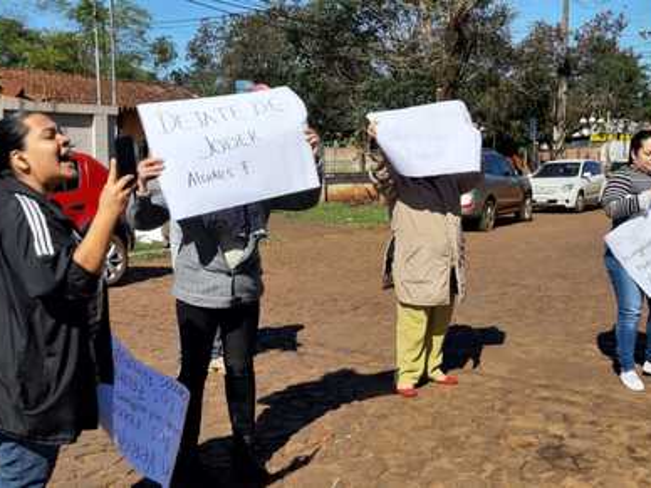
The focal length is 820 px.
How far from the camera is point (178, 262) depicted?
3.83 metres

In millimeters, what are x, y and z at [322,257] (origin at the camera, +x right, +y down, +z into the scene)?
(-36, 211, 12905)

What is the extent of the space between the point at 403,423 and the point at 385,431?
166mm

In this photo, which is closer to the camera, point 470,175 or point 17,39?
point 470,175

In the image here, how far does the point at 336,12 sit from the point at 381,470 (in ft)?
81.5

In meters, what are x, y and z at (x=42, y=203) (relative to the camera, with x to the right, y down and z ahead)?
(-0.84, -0.12, 2.49)

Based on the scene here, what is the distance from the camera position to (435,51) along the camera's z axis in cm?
2268

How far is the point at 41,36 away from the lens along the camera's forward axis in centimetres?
5746

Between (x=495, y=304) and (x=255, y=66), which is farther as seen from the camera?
(x=255, y=66)

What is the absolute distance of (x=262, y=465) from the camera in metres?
4.29

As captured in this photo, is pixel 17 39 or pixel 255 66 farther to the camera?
pixel 17 39

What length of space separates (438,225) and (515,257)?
7.80 m

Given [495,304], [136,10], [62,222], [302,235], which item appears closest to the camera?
[62,222]

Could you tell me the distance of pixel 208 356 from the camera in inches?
150

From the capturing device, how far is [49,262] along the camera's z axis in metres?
2.37

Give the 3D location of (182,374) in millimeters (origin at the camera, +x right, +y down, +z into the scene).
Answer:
(-661, 605, 3822)

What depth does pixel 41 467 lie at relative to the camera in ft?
8.53

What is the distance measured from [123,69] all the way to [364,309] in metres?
48.3

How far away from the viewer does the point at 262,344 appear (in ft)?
22.8

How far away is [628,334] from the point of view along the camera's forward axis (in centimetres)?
533

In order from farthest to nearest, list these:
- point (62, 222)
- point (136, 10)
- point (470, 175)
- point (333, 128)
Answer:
point (136, 10) > point (333, 128) > point (470, 175) > point (62, 222)

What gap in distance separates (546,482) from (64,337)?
257 cm

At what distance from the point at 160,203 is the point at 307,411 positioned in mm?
2009
